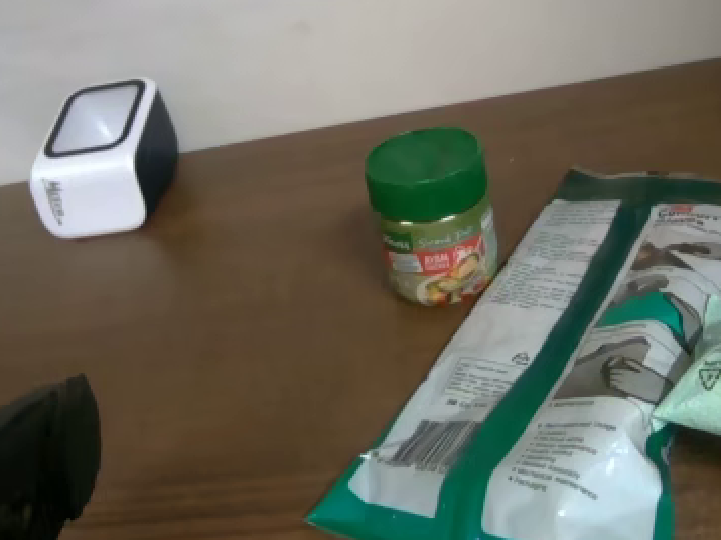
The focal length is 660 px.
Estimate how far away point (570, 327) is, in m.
0.311
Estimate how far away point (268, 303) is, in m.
0.408
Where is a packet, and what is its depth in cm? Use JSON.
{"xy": [518, 458], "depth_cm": 24.2}
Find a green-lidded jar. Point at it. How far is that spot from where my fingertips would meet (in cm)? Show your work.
Where the fingertips would meet: at (405, 424), depth: about 9.5 cm
Green-lidded jar: at (423, 168), depth: about 34.5 cm
Ahead = object depth - fingertip depth = 34.5 - 9.5 = 25.0 cm
Right of the fingertips: about 0.9 cm
Down from the fingertips: about -4.4 cm
Total distance = sqrt(ahead^2 + right^2 + down^2) = sqrt(25.0^2 + 0.9^2 + (-4.4)^2) = 25.4 cm
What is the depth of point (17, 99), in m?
0.616
